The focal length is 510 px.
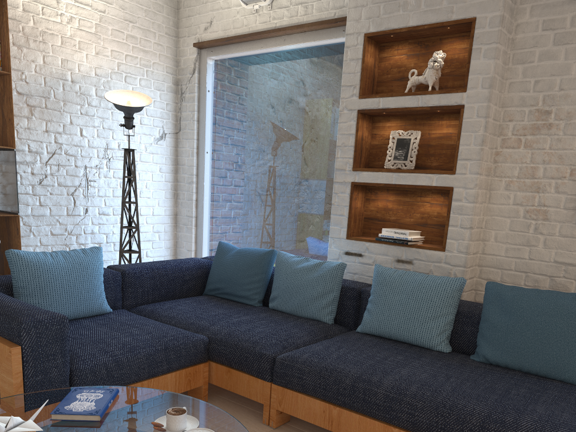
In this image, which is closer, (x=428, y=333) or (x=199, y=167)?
(x=428, y=333)

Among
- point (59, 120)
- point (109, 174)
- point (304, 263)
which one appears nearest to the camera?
point (304, 263)

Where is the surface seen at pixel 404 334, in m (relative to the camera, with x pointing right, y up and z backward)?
(0.62, -0.62, -2.64)

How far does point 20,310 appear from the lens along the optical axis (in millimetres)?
2064

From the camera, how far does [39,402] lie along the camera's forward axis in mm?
1706

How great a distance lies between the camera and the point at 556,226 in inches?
111

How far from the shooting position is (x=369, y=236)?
3.53 meters

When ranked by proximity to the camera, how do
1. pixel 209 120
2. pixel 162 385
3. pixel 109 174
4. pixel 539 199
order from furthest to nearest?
1. pixel 209 120
2. pixel 109 174
3. pixel 539 199
4. pixel 162 385

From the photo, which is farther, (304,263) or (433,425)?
(304,263)

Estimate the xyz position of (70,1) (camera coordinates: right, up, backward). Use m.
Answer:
(-1.53, 1.48, -3.95)

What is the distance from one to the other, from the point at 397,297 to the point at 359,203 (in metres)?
0.93

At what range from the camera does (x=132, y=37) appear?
14.3 ft

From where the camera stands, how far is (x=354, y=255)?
134 inches

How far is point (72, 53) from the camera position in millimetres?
3970

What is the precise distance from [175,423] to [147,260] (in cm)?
315

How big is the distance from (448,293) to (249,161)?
223 centimetres

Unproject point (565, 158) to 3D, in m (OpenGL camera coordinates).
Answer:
(1.47, 0.30, -2.81)

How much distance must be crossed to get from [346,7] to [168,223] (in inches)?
90.4

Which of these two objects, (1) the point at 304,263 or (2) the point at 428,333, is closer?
(2) the point at 428,333

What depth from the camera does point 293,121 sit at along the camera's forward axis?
160 inches

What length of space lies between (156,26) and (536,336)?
377 cm

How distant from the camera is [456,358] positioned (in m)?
2.44

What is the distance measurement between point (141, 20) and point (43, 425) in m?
3.63
